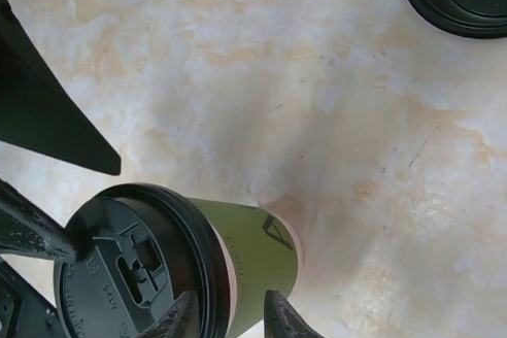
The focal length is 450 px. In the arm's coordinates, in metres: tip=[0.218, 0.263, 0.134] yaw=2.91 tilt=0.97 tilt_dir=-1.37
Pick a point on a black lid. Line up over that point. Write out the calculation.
Black lid: at (472, 11)
Going straight down, the gripper lands at: (346, 268)
Offset right in the image: about 0.064 m
Offset up in the image: about 0.122 m
Image right, in the arm's axes = (cos(yaw), sin(yaw)) = (cos(2.91), sin(2.91)) = (-0.973, 0.230)
Image up, in the arm's axes = (-sin(yaw), cos(yaw)) = (-0.230, -0.973)
Move = offset right * image right + offset up * image up = 0.064 * (-0.973, 0.230) + 0.122 * (-0.230, -0.973) = (-0.090, -0.104) m
Target = tip + move = (0.218, 0.263) + (-0.090, -0.104) = (0.128, 0.159) m
Distance to move = sqrt((-0.090)^2 + (-0.104)^2) = 0.138 m
Already lined up (within 0.02 m)? 0.138 >= 0.02, so no
